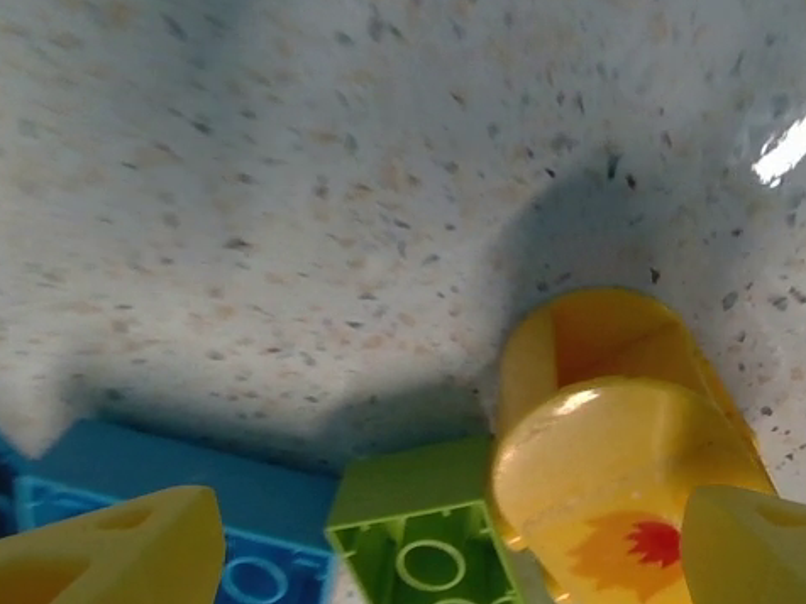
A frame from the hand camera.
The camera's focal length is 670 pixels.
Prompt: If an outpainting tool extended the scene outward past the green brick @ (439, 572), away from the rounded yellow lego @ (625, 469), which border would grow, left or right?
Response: Left.

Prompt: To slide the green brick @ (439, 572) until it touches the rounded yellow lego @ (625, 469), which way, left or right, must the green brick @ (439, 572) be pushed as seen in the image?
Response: Right.

